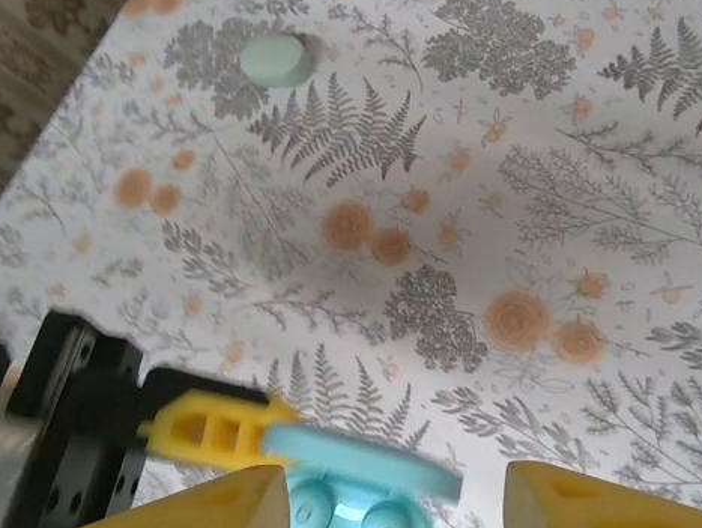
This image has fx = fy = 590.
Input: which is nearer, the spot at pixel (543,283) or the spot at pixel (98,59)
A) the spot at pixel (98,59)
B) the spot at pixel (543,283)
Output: B)
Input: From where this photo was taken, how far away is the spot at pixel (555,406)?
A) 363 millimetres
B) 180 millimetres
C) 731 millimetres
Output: A)
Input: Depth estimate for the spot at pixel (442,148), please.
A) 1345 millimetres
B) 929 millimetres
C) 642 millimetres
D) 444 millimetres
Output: D)
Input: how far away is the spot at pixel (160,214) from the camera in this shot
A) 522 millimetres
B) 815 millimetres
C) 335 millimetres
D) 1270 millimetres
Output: A)
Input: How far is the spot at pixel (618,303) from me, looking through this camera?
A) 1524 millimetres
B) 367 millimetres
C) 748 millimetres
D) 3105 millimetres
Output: B)
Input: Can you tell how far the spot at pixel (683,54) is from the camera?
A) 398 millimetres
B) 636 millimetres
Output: A)
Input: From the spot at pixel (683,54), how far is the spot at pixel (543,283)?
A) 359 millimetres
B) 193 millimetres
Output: B)
